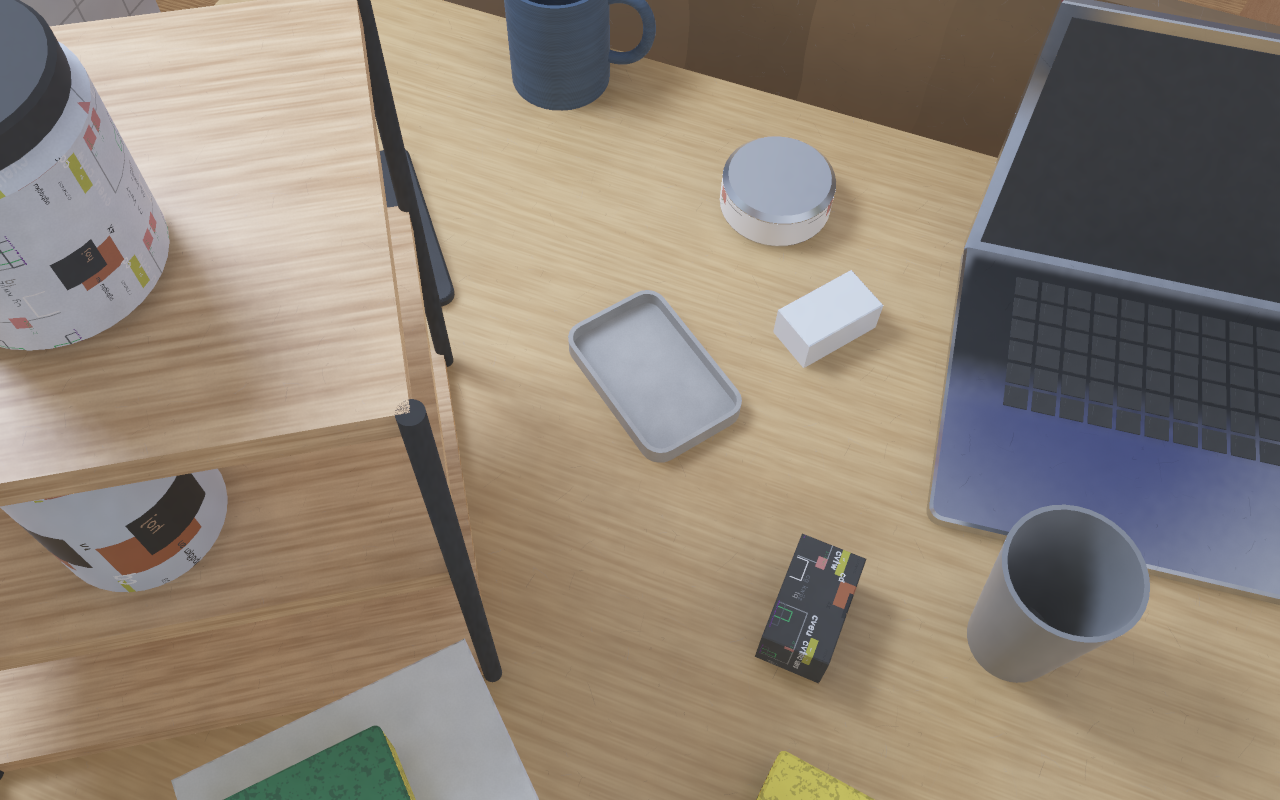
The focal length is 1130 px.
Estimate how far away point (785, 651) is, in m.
0.666
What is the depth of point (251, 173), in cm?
46.4
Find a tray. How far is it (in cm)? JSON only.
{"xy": [654, 375], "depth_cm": 79.2}
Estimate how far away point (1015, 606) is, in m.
0.600
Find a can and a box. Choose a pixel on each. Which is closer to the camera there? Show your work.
Can: at (777, 191), depth ≈ 83.6 cm
Box: at (811, 608), depth ≈ 67.1 cm
Comparison: 67.1 < 83.6
Closer to the camera: box
